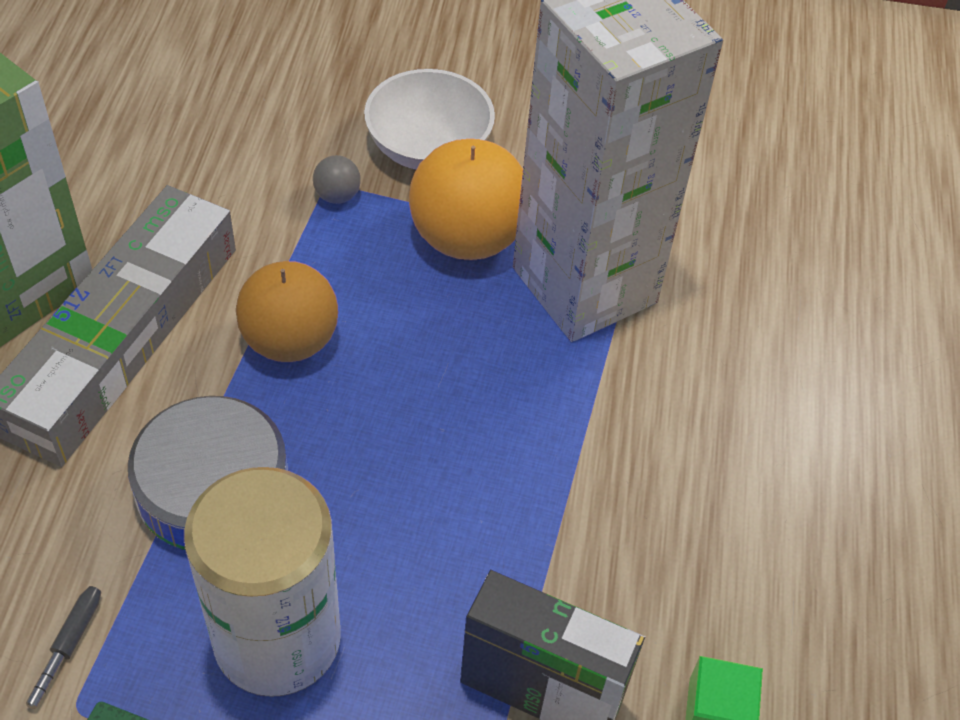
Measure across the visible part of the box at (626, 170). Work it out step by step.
Actual size ≈ 9.5 cm
Edge pixels: (524, 160), (688, 177)
Size in the image = √((688 − 524)² + (177 − 160)²) = 165 px
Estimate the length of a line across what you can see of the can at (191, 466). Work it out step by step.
Actual size ≈ 8.5 cm
Edge pixels: (138, 508), (262, 411)
Size in the image = √((262 − 138)² + (508 − 411)²) = 157 px
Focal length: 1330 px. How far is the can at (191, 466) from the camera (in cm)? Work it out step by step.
Distance = focal length × actual size ÷ size in the image = 1330 × 8.5 ÷ 157 = 72.0 cm
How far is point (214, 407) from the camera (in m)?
0.74
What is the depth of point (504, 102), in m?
0.95
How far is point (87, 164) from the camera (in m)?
0.89
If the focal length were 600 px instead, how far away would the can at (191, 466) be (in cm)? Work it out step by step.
Distance = focal length × actual size ÷ size in the image = 600 × 8.5 ÷ 157 = 32.5 cm
